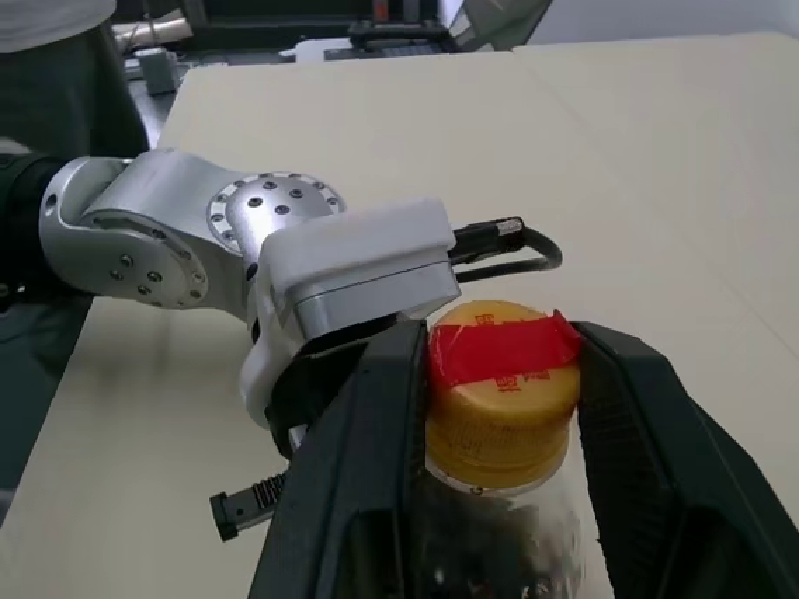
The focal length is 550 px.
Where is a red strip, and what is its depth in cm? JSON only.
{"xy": [466, 352], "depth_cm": 9.0}
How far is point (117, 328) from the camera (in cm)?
32.2
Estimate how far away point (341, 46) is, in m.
1.093
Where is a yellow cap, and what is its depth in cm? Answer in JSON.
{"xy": [497, 432], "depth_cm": 8.4}
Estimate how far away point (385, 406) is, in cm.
7.1
